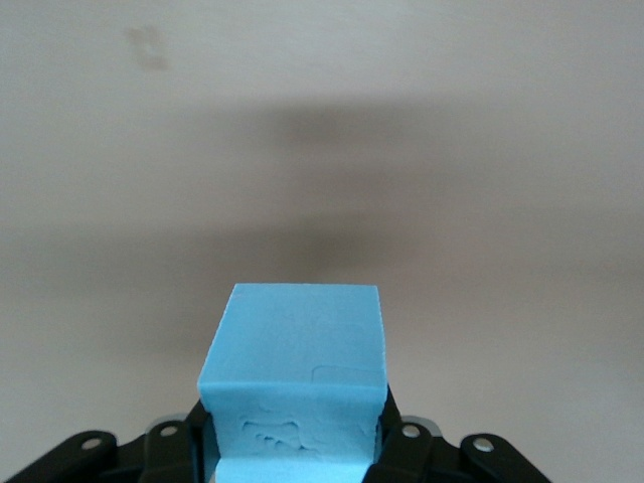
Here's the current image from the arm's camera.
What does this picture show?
A robot gripper with black fingers is holding a light blue block in front of a plain, pale surface.

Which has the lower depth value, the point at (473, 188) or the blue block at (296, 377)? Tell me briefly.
Going with the blue block at (296, 377).

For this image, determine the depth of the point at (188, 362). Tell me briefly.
15.8 inches from the camera.

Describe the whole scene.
A light blue block with a few dents in its near face sits between the black fingers of a gripper at the bottom of the view. Behind it is a plain, pale grey-beige surface with soft, blurry shadows. There is a faint tan mark on the surface toward the upper left.

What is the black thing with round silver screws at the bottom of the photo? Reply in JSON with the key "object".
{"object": "robot gripper"}

